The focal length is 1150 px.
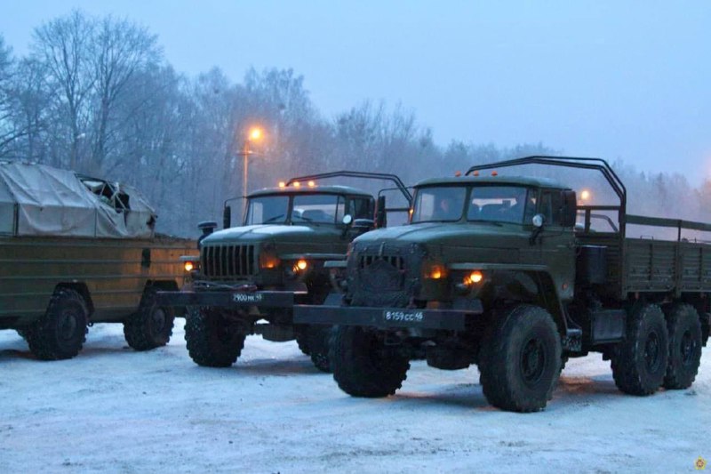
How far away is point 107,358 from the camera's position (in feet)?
56.6

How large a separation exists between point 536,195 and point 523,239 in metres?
0.66

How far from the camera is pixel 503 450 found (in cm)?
926

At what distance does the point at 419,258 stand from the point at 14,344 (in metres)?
9.99

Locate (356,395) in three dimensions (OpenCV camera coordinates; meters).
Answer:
(0.01, 1.76, 12.75)

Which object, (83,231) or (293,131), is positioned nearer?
(83,231)

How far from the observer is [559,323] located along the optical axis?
1280 centimetres

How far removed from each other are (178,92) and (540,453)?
54.3m

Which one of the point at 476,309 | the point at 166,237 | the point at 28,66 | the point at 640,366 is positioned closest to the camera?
the point at 476,309

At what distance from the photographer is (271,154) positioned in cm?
5681

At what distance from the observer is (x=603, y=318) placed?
13586 millimetres

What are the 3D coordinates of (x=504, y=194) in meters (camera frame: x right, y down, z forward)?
(1.68, -0.48, 12.91)

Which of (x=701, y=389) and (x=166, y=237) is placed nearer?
(x=701, y=389)

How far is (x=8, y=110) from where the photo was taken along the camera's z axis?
46156 millimetres

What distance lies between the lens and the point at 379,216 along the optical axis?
14.5 m

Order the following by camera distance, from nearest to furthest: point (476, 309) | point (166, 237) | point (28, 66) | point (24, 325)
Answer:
point (476, 309) → point (24, 325) → point (166, 237) → point (28, 66)

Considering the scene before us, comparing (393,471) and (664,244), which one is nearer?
(393,471)

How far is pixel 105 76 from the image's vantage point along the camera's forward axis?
52.1 metres

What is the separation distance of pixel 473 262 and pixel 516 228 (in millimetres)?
1018

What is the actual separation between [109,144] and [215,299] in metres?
39.2

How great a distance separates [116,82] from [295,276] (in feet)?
128

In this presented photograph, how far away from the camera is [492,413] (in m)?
11.6

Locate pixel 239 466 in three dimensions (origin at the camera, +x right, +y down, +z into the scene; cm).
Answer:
(-85, 167, 835)
